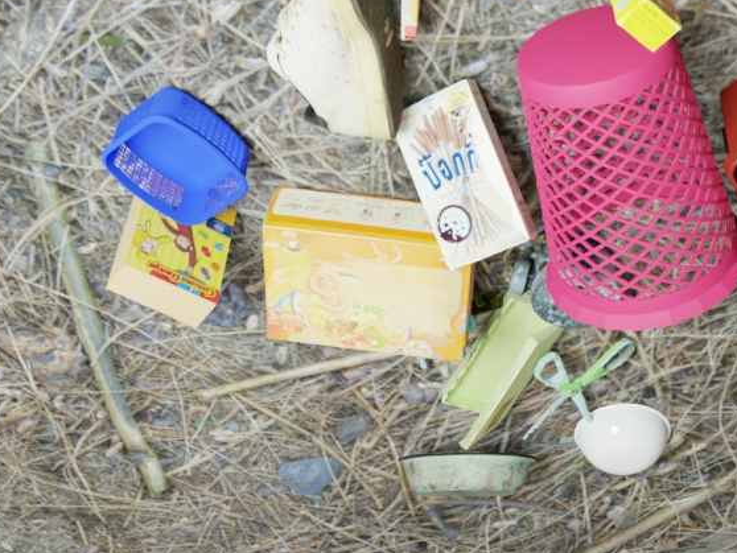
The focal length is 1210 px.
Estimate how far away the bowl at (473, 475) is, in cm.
136.4
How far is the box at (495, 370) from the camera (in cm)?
128.4
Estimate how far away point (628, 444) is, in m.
1.364
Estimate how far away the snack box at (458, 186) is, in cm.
105.8
